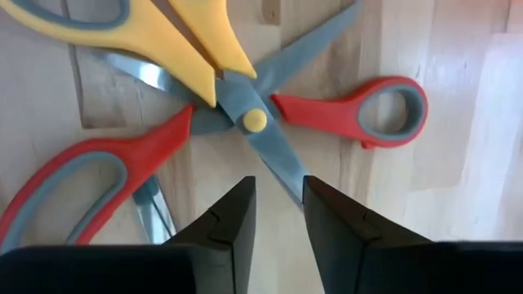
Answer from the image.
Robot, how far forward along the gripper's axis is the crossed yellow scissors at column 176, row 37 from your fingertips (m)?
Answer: Only counting the approach direction, the crossed yellow scissors at column 176, row 37 is forward of the fingertip plane by 0.014 m.
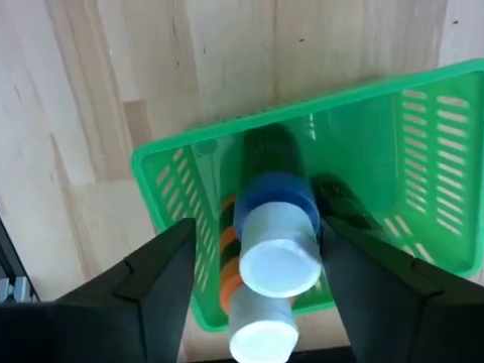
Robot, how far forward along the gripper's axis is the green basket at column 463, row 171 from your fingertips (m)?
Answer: Only counting the approach direction, the green basket at column 463, row 171 is forward of the fingertip plane by 0.054 m.
